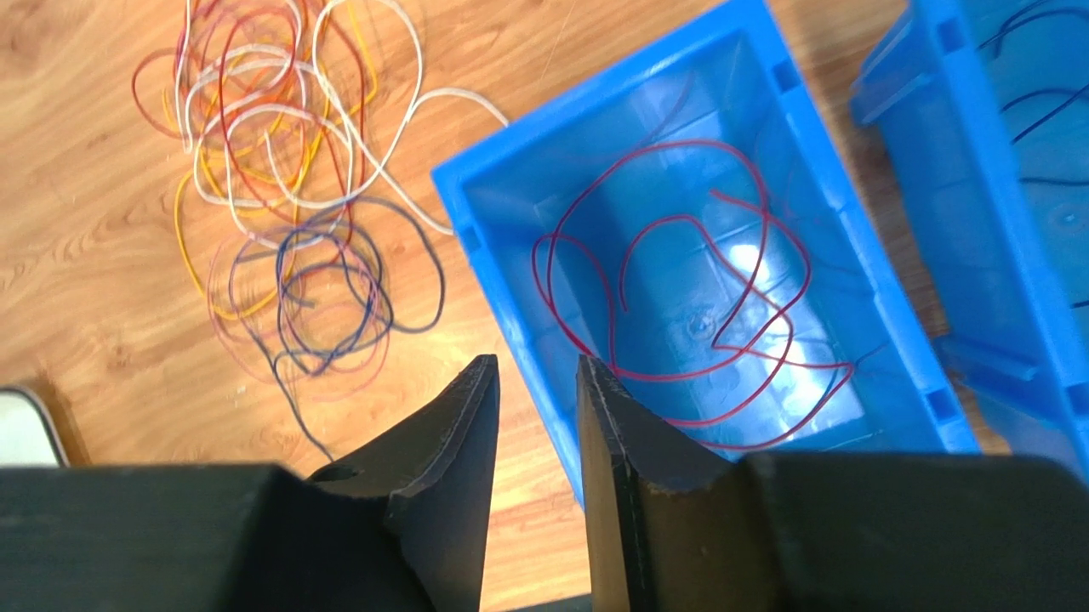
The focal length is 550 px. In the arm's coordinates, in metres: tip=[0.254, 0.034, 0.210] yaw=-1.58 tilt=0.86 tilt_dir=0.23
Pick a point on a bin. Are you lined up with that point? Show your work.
Bin: at (467, 230)
Where the gripper would land, going straight down: (622, 314)
Gap right in the picture ≈ -0.056 m
Gap up in the picture ≈ 0.044 m
Picture right, in the arm's axes = (cos(yaw), sin(yaw)) = (cos(-1.58), sin(-1.58)) = (-0.009, -1.000)
Picture up, in the arm's axes = (-sin(yaw), cos(yaw)) = (1.000, -0.009)
Move = gap right * picture right + gap up * picture up = -0.056 * (-0.009, -1.000) + 0.044 * (1.000, -0.009) = (0.045, 0.056) m
Goal = tip + move = (0.254, 0.034) + (0.045, 0.056) = (0.299, 0.090) m
Distance to move = sqrt(0.045^2 + 0.056^2) = 0.072 m
Lined up (within 0.02 m)? 0.072 >= 0.02, so no
